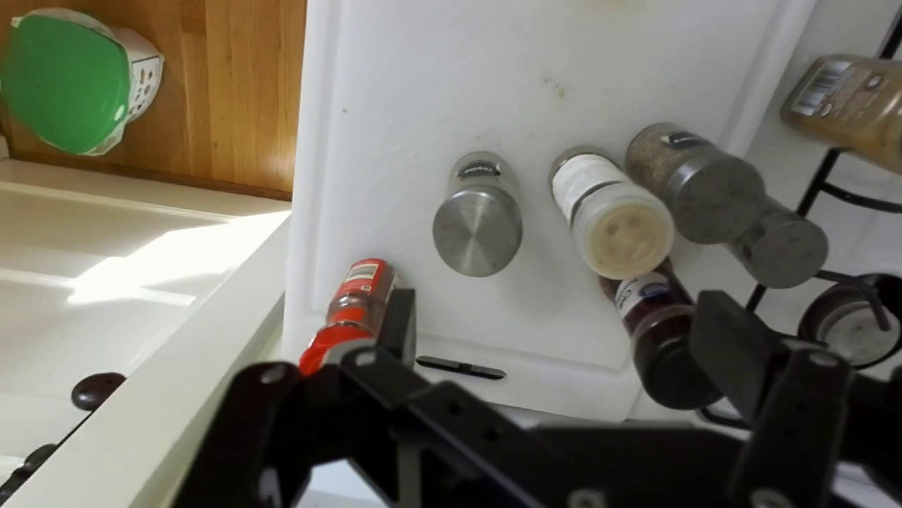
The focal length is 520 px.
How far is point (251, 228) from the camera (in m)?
1.221
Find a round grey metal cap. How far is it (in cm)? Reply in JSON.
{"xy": [477, 224], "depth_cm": 25.3}
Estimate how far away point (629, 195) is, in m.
0.243
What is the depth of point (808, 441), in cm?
8.3
